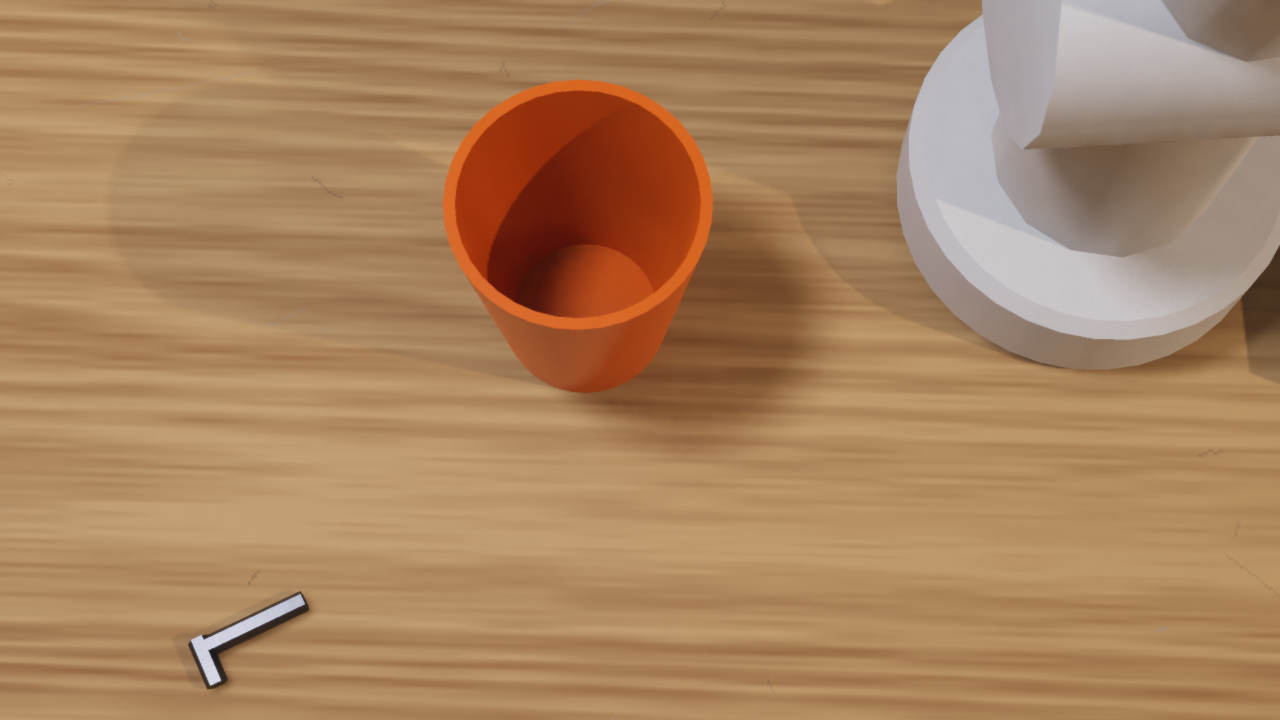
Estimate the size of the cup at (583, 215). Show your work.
Physical span ≈ 7.8 cm
Endpoints: (510, 97), (662, 340)
Span in the image = √((662 - 510)² + (340 - 97)²) = 287 px
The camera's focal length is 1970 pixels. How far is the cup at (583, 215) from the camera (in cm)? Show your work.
Depth = focal length × physical span / span in the image = 1970 × 7.8 / 287 = 53.5 cm
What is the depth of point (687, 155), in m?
0.498
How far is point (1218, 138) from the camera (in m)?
0.455
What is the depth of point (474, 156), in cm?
50.1
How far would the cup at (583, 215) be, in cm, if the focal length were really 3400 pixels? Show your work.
Depth = focal length × physical span / span in the image = 3400 × 7.8 / 287 = 92.4 cm
